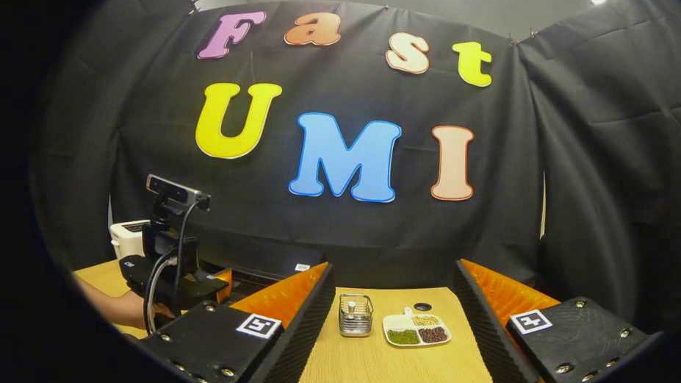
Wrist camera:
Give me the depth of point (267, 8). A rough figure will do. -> I'd say 761mm.
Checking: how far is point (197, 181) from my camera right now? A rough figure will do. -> I'd say 756mm.
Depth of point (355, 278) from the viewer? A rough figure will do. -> That's 740mm.
